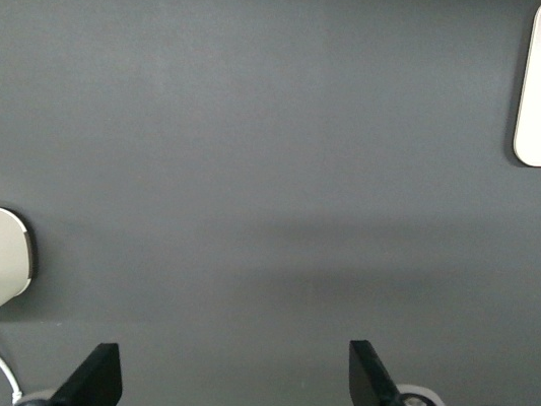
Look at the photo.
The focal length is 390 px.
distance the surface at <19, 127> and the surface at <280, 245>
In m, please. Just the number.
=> 0.393
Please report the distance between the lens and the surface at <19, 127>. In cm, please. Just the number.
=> 52.4
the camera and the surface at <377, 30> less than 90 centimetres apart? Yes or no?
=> yes
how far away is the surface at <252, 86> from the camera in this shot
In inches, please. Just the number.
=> 20.8
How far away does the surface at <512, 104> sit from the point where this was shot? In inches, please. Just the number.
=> 21.6
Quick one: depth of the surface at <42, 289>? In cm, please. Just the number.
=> 57.2
